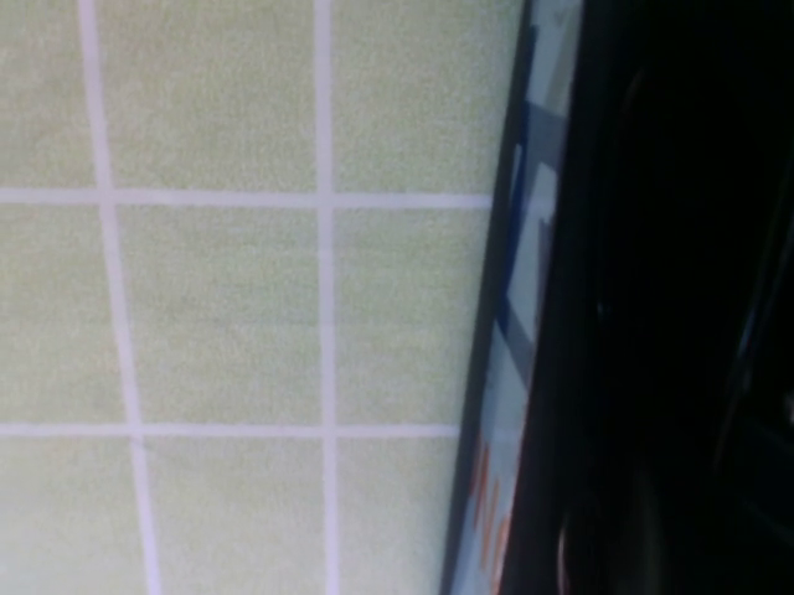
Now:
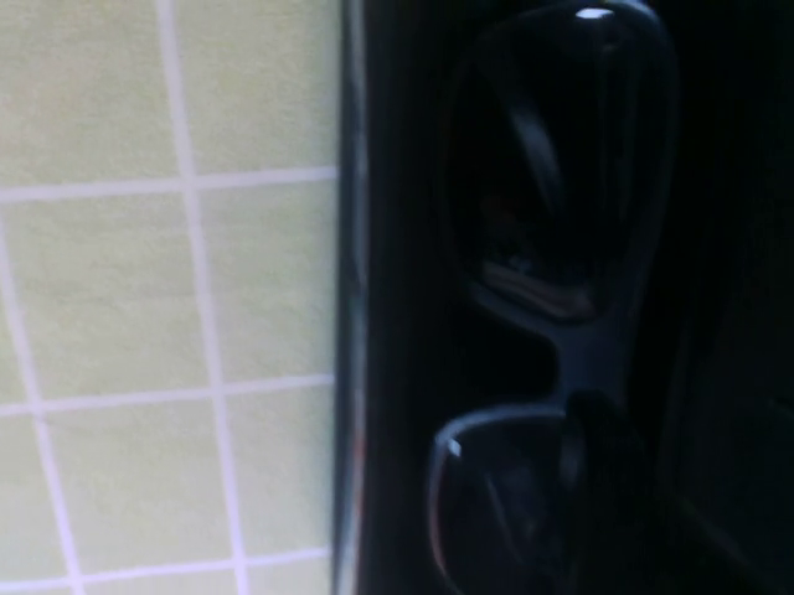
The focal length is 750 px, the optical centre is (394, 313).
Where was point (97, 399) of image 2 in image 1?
[199, 427]
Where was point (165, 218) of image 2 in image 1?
[294, 237]
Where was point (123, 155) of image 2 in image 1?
[257, 164]
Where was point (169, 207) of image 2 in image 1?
[300, 225]
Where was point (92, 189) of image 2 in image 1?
[220, 198]
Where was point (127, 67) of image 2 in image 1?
[272, 66]
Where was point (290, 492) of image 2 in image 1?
[395, 551]
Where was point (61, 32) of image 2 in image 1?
[204, 22]
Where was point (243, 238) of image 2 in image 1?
[377, 266]
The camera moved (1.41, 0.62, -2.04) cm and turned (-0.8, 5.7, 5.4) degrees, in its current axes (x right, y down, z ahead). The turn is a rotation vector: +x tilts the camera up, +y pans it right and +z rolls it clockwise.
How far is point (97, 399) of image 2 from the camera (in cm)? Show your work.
Match in image 1: (199, 427)
Lens distortion: small
Without the rotation = (199, 427) rotated by (0.8, -5.7, -5.4) degrees = (129, 442)
Parallax in y = 442 − 399 = 43 px
Pixels from centre = 442 − 313 = 129 px
Depth = (focal length × move down − pixels from centre × move ahead) / parallax = (750 × 0.62 − 129 × (-2.04)) / 43 = (465 − (-263.16)) / 43 = 728.16 / 43 = 16.9 cm
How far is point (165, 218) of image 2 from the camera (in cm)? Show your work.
Match in image 1: (294, 237)
Lens distortion: small
Without the rotation = (294, 237) rotated by (0.8, -5.7, -5.4) degrees = (209, 238)
Parallax in x = 209 − 165 = 44 px
Pixels from centre = 209 − 394 = -185 px
Depth = (focal length × move right − pixels from centre × move ahead) / parallax = (750 × 1.41 − (-185) × (-2.04)) / 44 = (1057.5 − 377.4) / 44 = 680.1 / 44 = 15.5 cm
